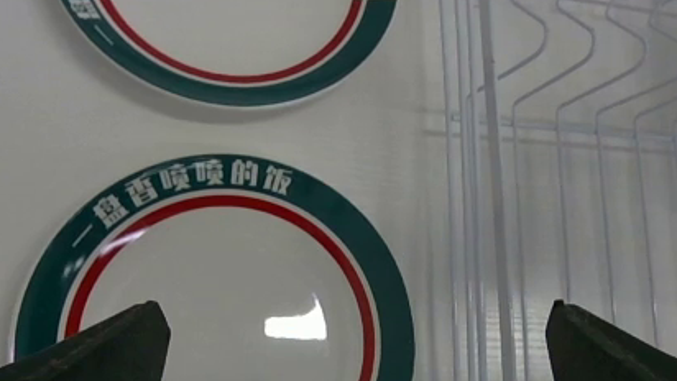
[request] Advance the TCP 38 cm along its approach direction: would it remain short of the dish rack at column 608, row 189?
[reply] Nope.
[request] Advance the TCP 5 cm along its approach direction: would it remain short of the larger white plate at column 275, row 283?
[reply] Yep.
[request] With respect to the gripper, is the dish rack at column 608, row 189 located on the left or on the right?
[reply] Right.
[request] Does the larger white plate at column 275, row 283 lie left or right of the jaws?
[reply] Left.
